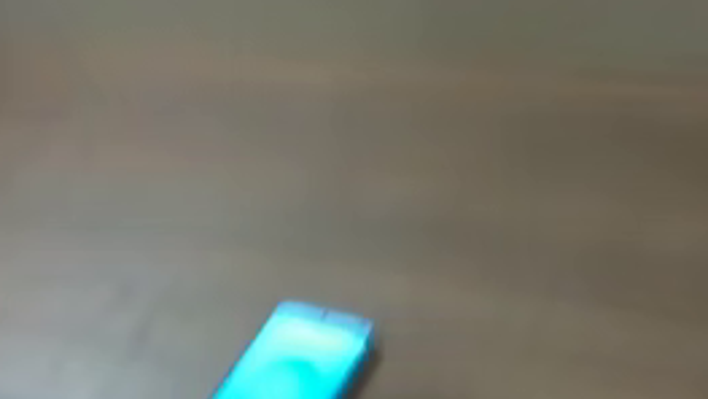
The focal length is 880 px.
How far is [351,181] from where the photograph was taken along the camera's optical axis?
2.041 ft

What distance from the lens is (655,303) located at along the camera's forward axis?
47.9 cm

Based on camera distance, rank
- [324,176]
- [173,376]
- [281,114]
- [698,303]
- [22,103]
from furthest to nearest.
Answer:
1. [22,103]
2. [281,114]
3. [324,176]
4. [173,376]
5. [698,303]

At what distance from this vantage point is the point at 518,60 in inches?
27.28

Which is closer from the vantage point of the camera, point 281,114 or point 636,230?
point 636,230

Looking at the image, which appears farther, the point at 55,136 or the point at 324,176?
the point at 55,136

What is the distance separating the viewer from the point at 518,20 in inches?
26.37

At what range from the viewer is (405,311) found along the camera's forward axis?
1.684 feet

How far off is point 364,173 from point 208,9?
0.26 metres

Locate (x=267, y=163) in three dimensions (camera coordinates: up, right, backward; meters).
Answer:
(0.027, -0.064, -0.660)

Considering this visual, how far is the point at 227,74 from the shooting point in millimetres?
782

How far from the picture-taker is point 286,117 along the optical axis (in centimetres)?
70.6

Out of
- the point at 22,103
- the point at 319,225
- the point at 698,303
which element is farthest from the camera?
the point at 22,103

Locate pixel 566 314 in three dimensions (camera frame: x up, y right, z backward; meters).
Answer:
(-0.065, 0.120, -0.487)

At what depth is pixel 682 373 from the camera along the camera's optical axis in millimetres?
440

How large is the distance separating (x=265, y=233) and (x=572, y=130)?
0.745 feet

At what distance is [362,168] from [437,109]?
8.5 centimetres

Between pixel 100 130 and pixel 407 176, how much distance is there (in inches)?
11.35

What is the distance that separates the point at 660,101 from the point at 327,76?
0.27m

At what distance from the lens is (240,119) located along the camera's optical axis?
716 millimetres

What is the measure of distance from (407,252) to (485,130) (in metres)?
0.13

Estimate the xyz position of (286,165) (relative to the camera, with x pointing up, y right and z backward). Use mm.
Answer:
(24, -49, -652)

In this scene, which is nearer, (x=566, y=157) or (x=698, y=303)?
(x=698, y=303)
